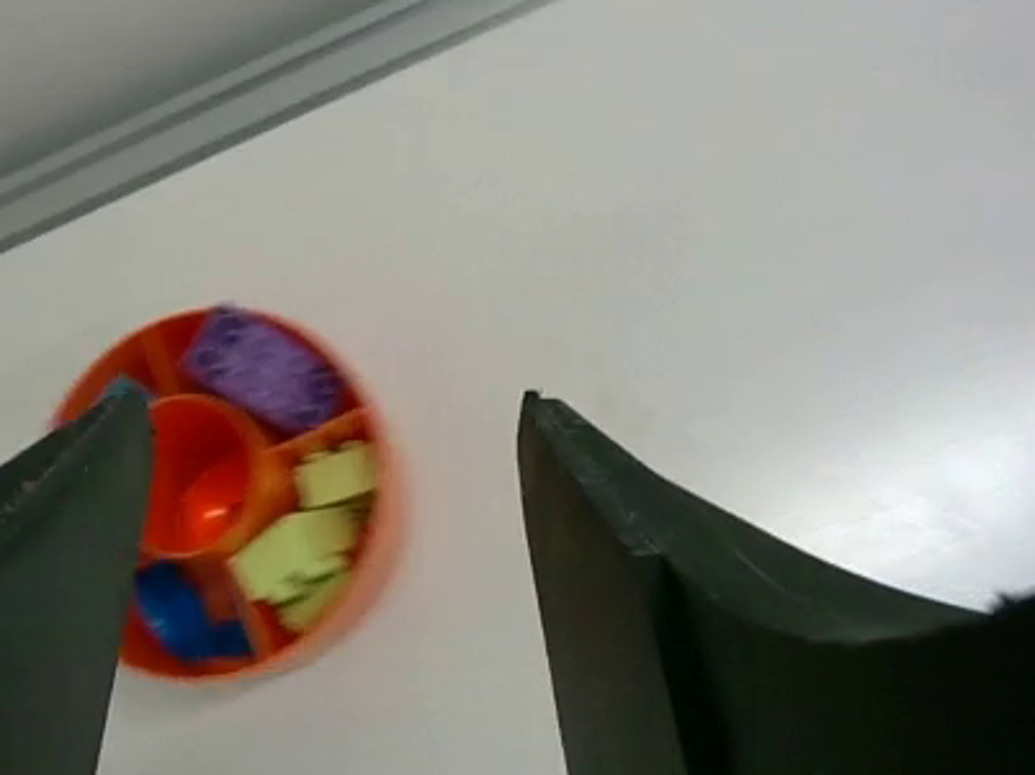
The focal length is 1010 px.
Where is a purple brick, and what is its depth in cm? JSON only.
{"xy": [243, 359], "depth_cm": 41.2}
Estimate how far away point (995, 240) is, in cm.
46.9
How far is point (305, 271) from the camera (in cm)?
52.9
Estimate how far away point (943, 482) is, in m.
0.438
